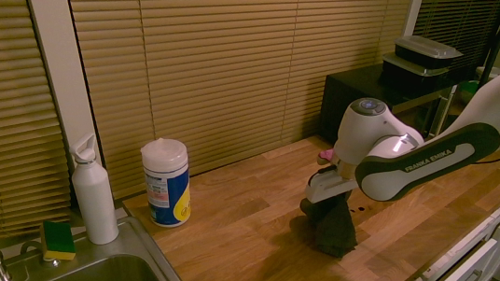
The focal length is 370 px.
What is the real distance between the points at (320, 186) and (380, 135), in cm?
17.7
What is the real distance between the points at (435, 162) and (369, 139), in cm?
16.2
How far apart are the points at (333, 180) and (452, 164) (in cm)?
29.1
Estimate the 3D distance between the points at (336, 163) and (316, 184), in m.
0.064
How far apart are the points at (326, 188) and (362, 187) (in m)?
0.160
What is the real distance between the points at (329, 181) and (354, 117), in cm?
17.3
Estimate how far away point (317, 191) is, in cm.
85.5
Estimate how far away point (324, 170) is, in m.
0.832
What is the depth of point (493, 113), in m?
0.558
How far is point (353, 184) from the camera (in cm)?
90.3
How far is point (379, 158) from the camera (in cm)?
68.6
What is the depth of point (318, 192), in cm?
86.0
